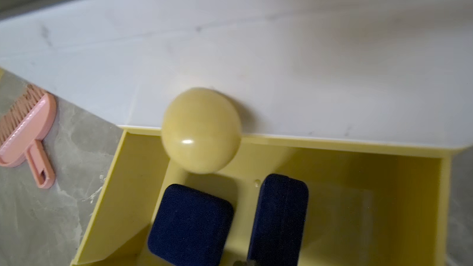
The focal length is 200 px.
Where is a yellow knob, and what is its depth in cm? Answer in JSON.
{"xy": [202, 121], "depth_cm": 6.4}
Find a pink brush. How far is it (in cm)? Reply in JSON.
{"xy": [17, 133], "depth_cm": 30.7}
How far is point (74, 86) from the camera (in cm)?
8.9
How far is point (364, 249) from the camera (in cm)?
13.2
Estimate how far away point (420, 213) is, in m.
0.096
